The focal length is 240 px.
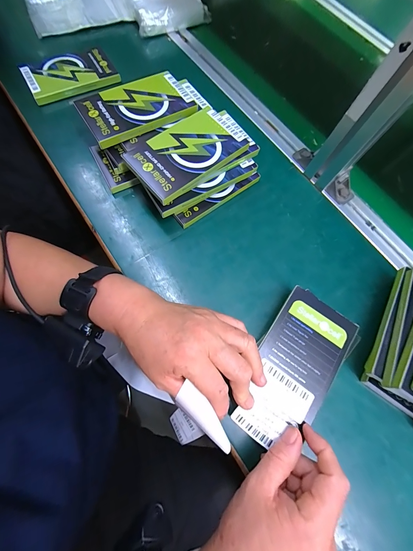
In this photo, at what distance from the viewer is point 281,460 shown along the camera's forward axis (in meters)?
0.22

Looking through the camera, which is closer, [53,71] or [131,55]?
[53,71]

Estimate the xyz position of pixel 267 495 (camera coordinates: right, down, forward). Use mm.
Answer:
(48, 173, 206)

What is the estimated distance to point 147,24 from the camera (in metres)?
0.40

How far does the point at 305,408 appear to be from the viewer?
0.25 metres

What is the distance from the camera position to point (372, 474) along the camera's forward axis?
0.26m

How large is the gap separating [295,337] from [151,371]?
15.2 centimetres

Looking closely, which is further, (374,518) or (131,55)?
(131,55)

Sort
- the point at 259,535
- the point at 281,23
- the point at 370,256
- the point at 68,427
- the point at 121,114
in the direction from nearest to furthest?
the point at 259,535, the point at 68,427, the point at 121,114, the point at 370,256, the point at 281,23

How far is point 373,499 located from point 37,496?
300 millimetres

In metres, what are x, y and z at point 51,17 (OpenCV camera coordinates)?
(-0.287, -0.479, 0.418)

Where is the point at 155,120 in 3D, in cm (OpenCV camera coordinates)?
(-6.2, -19.2, 28.9)

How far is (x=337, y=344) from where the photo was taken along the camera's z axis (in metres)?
0.27

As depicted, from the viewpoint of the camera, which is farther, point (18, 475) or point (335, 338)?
point (335, 338)

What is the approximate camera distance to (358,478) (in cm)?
25.8

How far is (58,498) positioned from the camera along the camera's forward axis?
0.675ft

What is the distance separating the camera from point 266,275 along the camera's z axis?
1.020ft

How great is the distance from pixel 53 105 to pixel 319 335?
493mm

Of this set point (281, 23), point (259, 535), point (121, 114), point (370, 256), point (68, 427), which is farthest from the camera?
point (281, 23)

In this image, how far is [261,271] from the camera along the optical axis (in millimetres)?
312

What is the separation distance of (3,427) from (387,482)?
0.35 metres

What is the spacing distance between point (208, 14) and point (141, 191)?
39.7 centimetres

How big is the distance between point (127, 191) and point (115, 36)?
13.68 inches
